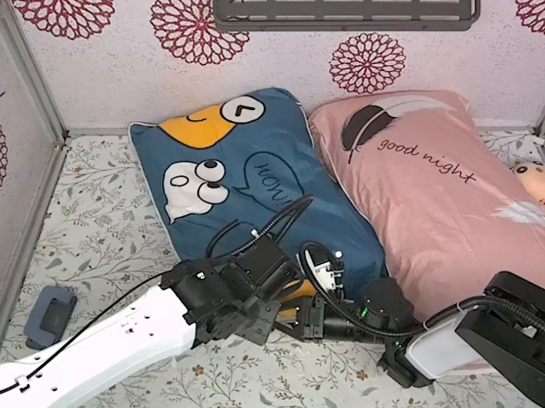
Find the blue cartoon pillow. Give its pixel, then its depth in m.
(216, 177), 1.067 m
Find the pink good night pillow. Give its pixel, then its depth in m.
(448, 214), 0.912 m
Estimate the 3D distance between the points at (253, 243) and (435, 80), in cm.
76.2
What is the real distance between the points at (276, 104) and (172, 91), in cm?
24.5
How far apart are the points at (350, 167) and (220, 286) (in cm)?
54.1
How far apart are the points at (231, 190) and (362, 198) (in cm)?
26.1
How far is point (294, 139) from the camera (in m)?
1.090
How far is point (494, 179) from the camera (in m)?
0.960
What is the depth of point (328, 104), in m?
1.208
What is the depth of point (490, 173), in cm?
98.4
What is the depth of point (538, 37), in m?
1.092
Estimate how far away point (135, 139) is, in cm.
119.3
